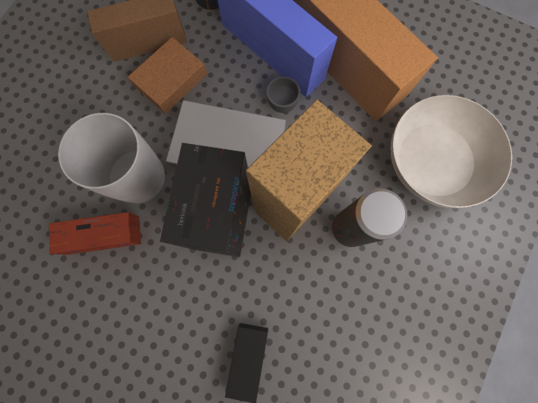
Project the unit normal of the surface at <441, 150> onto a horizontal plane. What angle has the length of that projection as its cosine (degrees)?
90°
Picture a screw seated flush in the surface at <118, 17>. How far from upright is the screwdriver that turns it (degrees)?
0°
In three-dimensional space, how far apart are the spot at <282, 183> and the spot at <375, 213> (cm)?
12 centimeters
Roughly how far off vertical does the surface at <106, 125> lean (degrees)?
1°
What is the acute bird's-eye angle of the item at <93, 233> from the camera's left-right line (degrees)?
8°
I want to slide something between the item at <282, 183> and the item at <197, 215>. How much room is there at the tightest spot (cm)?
1 centimeter
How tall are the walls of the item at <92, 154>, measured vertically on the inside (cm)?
11 centimeters
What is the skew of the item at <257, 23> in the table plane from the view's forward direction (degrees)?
47°
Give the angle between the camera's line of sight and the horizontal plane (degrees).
78°
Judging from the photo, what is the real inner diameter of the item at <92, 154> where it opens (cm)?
9 centimeters
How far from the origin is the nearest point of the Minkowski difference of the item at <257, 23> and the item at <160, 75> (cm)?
8 centimeters
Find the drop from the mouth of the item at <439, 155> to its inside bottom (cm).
4 centimeters
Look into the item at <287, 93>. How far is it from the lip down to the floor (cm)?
2 centimeters
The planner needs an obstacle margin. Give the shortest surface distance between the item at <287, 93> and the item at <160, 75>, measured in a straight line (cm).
10 centimeters
